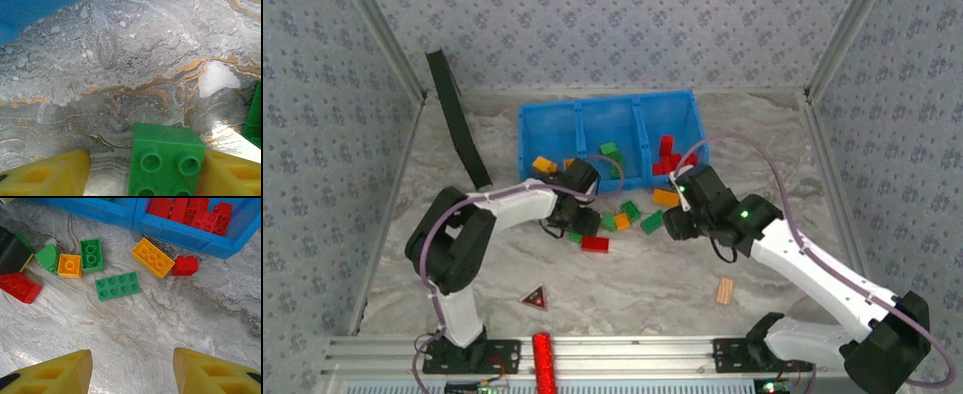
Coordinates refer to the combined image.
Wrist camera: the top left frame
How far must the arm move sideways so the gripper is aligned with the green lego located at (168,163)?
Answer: Right 1.2 centimetres.
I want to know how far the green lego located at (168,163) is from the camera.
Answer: 7.3 centimetres.
